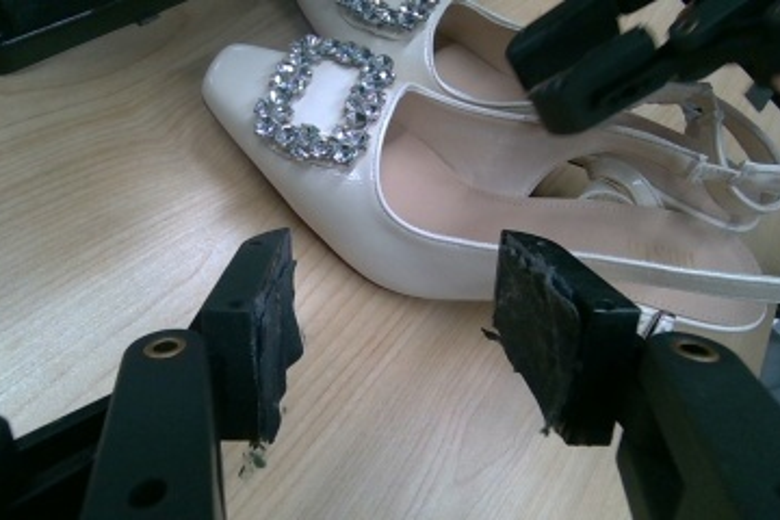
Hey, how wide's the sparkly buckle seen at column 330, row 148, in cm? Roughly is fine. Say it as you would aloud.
four centimetres

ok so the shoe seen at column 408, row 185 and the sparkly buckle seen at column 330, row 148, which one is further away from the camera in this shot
the shoe

